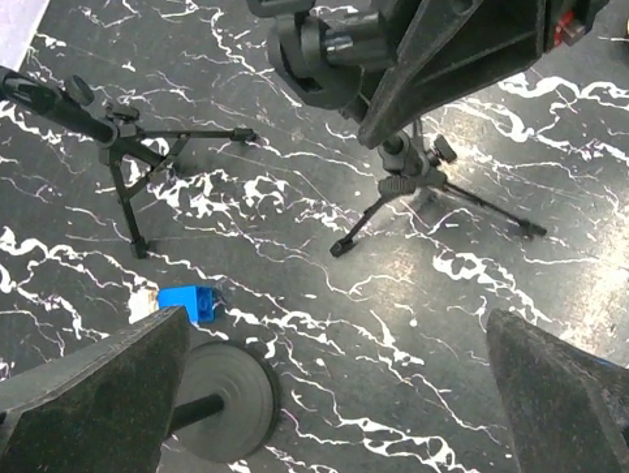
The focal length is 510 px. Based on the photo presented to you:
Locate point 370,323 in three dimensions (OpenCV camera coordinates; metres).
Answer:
(0.050, 0.077, 0.448)

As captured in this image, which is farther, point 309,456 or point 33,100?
point 309,456

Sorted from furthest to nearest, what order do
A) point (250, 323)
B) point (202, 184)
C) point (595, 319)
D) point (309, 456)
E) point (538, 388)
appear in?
point (202, 184), point (250, 323), point (309, 456), point (595, 319), point (538, 388)

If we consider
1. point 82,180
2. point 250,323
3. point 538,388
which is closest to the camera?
point 538,388

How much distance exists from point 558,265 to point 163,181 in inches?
14.89

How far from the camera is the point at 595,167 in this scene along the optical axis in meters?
0.42

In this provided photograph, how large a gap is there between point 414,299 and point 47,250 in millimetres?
383

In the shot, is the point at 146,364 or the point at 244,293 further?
the point at 244,293

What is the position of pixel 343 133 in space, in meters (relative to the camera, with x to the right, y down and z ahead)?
(0.027, -0.095, 0.478)

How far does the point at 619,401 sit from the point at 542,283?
1.199 feet

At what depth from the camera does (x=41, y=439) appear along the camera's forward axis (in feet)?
0.26

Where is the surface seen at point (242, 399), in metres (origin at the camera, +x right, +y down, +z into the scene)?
(-0.063, 0.145, 0.451)

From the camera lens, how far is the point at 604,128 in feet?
1.37

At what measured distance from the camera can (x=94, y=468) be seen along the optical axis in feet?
0.31

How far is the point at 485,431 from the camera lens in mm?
410

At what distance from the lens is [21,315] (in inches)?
21.42

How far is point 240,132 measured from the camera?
487mm

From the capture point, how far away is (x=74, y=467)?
0.287 ft

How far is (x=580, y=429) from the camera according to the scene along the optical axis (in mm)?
89

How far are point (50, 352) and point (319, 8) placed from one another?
17.25 inches

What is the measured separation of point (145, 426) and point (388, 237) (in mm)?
354

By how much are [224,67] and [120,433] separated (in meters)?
0.47

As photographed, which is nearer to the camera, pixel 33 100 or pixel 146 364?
pixel 146 364
